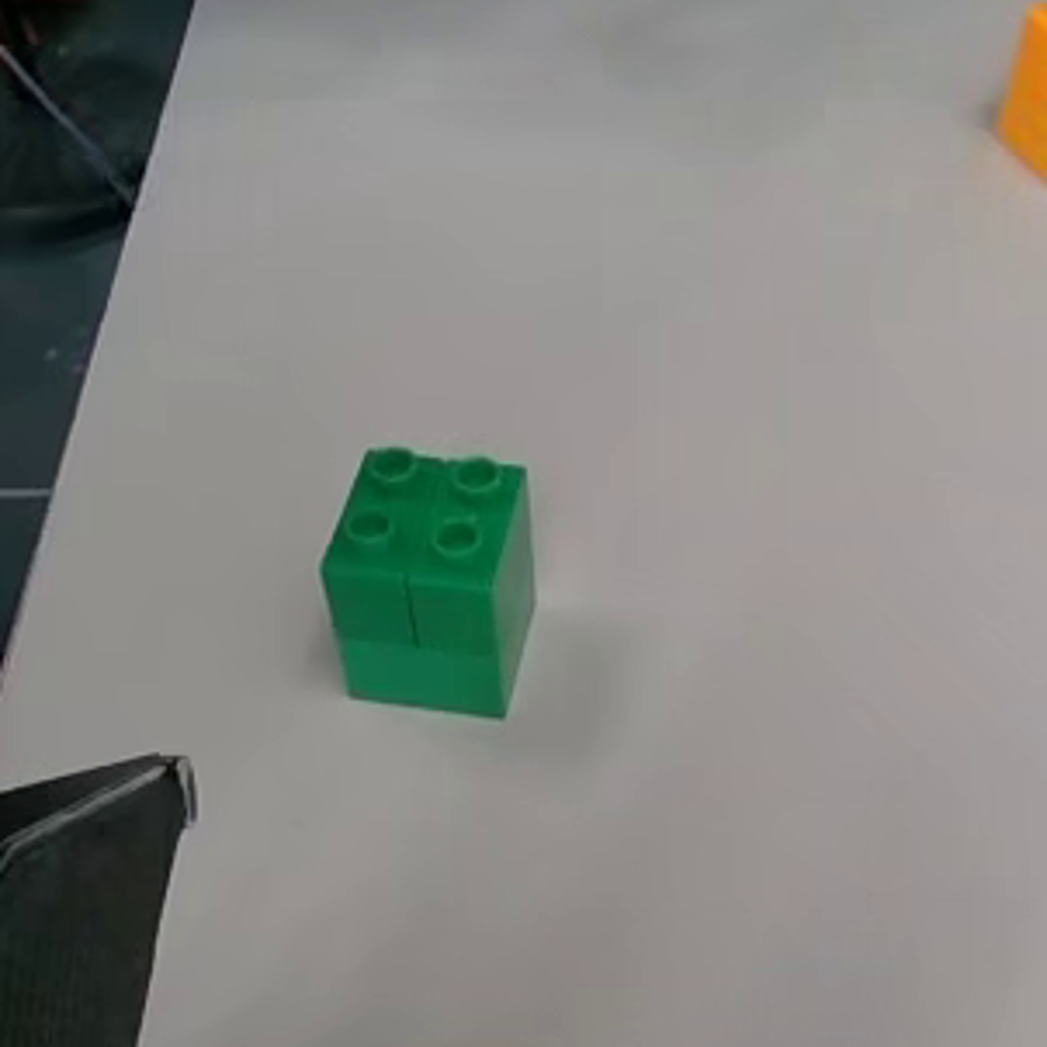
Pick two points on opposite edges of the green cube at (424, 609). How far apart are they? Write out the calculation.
True size ≈ 4.7 cm
Opposite edges: (414, 706), (440, 458)
Size in pixels = √((440 - 414)² + (706 - 458)²) = 249 px
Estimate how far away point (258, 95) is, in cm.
41.3
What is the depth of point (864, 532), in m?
0.292
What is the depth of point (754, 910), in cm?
23.5
